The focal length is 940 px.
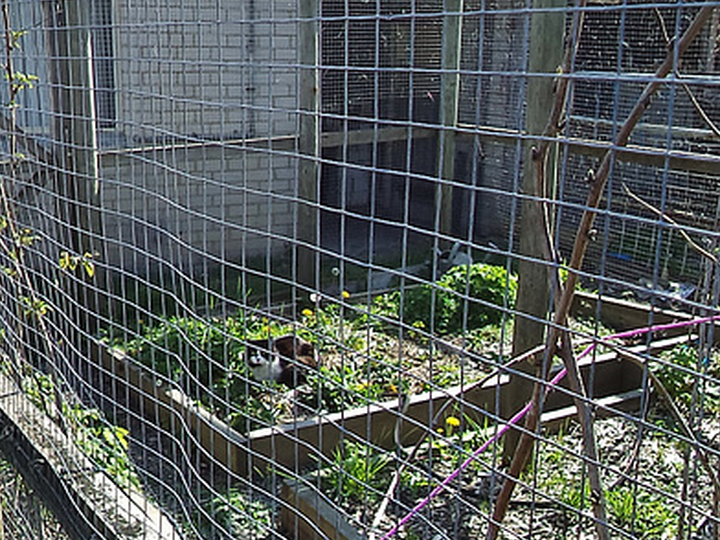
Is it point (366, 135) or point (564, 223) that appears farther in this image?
point (366, 135)

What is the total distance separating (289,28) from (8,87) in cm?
700

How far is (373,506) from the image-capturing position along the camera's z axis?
163 inches

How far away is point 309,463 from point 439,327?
2331 mm

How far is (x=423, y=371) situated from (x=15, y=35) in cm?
351

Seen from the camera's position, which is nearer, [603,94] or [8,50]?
[8,50]

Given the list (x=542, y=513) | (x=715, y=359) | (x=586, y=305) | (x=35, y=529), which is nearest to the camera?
(x=35, y=529)

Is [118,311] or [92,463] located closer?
[92,463]

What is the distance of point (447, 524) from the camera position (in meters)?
3.98

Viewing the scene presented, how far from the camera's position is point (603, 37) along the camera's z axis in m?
6.98

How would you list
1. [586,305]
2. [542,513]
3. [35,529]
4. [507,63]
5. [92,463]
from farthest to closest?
[507,63]
[586,305]
[542,513]
[35,529]
[92,463]

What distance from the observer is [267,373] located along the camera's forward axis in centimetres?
522

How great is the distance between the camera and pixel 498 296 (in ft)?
24.0

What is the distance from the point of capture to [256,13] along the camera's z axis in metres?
8.26

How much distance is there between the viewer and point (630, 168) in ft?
24.2

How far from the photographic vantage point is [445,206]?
8.70 meters

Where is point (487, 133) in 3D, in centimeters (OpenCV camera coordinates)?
(18, -19, 134)

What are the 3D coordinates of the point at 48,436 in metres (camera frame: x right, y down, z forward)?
(-0.70, 0.37, 2.06)

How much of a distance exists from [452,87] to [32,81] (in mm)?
6009

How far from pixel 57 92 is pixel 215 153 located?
6.59m

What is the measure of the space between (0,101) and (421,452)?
244 centimetres

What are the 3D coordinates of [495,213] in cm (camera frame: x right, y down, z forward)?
(139, -58, 978)

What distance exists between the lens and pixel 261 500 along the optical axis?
14.4 ft
